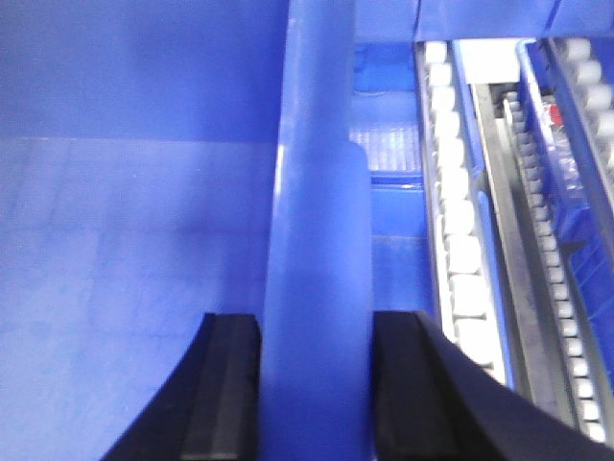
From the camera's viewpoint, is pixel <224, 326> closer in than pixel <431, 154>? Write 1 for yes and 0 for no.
1
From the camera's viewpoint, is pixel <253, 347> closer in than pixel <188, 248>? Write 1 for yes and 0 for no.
1
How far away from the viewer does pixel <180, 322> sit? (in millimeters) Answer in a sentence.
The camera sees pixel <180, 322> at a depth of 266mm.
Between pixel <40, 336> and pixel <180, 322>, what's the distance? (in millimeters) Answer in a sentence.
Pixel <40, 336> and pixel <180, 322> sit about 79mm from each other.
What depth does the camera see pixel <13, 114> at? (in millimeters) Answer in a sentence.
Pixel <13, 114> sits 295mm from the camera.
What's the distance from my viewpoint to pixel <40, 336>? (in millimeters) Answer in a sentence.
From the viewpoint of this photo, pixel <40, 336> is 268mm away.
